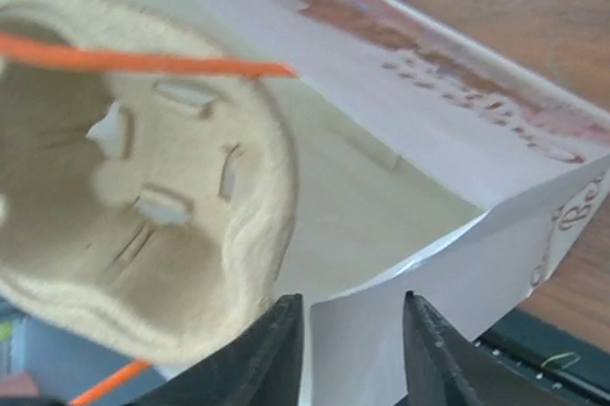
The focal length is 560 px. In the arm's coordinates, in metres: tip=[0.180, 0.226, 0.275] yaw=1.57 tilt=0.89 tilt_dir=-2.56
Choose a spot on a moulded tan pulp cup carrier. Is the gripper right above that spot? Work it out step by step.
Moulded tan pulp cup carrier: pixel (121, 203)
Spot straight below the gripper: (353, 302)
Gap right in the picture ≈ -0.091 m
Gap up in the picture ≈ 0.022 m
Picture right, in the arm's axes = (cos(yaw), sin(yaw)) = (cos(1.57), sin(1.57)) = (0.001, 1.000)
Picture up, in the arm's axes = (-sin(yaw), cos(yaw)) = (-1.000, 0.001)
Move = gap right × picture right + gap up × picture up = -0.091 × (0.001, 1.000) + 0.022 × (-1.000, 0.001) = (-0.022, -0.091) m
New position = tip + move = (0.180, 0.226) + (-0.022, -0.091) = (0.158, 0.135) m
Distance to move = √((-0.022)² + (-0.091)²) = 0.094 m
Lined up (within 0.02 m)? 0.094 ≥ 0.02, so no
